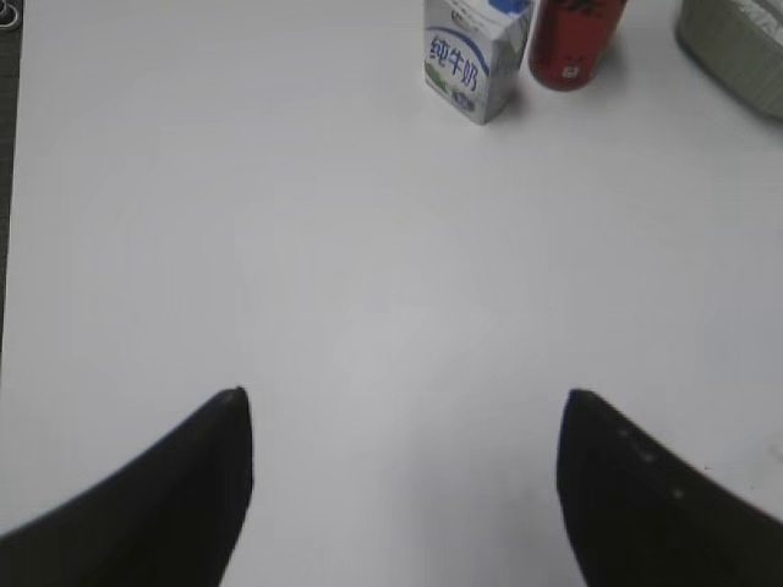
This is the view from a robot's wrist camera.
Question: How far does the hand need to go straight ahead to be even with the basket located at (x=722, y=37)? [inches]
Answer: Approximately 14.0 in.

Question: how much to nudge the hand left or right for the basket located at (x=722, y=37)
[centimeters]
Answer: About 22.4 cm to the right.

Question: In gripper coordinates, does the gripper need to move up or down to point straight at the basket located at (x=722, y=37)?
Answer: Go up.

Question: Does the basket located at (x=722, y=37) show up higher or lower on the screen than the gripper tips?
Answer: The basket located at (x=722, y=37) is higher in the shot.

